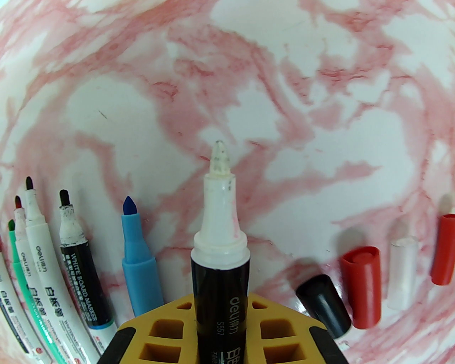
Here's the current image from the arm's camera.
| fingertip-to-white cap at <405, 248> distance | 9.2 centimetres |
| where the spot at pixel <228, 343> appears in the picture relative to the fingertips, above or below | below |
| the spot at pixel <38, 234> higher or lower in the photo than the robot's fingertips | higher |
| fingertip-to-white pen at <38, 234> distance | 9.1 centimetres |
